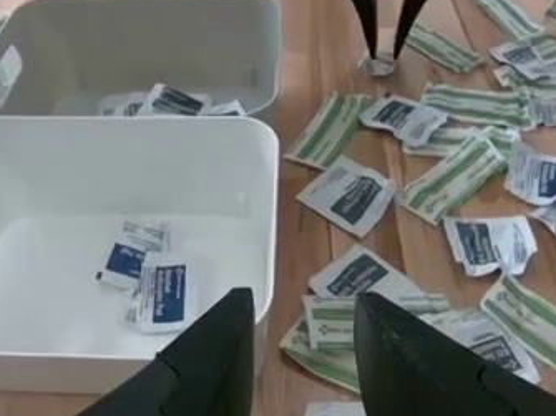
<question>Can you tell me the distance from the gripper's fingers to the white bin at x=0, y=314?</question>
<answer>About 26.7 cm.</answer>
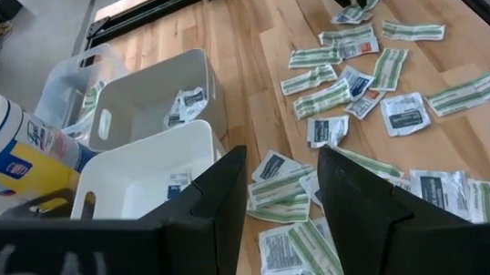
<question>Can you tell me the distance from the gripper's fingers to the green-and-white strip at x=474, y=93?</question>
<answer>About 35.7 cm.</answer>
